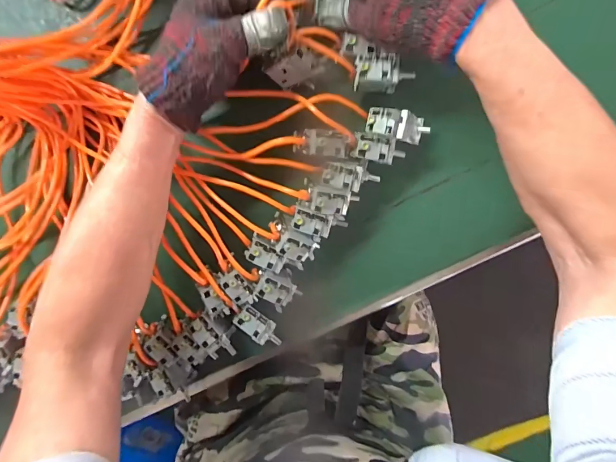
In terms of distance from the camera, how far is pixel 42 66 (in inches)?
12.62

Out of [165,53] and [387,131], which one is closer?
[165,53]

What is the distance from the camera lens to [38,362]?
10.37 inches

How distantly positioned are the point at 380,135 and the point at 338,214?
0.276 feet

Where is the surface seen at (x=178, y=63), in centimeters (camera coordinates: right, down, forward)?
(-10.1, -13.1, 27.6)

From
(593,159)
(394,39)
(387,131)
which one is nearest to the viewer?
(593,159)

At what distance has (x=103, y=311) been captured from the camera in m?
0.288

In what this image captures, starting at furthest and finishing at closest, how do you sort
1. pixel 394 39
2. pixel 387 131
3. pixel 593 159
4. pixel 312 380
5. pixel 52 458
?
pixel 312 380
pixel 387 131
pixel 394 39
pixel 593 159
pixel 52 458

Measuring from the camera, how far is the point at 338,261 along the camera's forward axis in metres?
0.422

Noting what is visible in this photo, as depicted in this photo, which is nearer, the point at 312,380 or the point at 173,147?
the point at 173,147

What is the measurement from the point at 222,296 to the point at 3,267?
234 mm

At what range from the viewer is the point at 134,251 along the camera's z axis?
0.989 feet

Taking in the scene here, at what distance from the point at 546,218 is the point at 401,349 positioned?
0.263m

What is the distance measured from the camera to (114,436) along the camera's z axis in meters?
0.272

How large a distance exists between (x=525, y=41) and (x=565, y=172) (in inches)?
3.92

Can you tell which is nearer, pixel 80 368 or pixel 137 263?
pixel 80 368

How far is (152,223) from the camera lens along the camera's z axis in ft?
1.028

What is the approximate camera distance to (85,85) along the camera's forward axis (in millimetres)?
359

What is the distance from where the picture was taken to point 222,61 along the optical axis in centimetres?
27.7

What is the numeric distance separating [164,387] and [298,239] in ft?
0.700

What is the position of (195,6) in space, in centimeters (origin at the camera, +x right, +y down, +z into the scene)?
(-8.9, -17.8, 27.7)

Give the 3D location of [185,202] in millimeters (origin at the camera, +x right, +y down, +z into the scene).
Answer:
(-123, -29, 367)

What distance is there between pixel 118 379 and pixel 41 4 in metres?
0.397
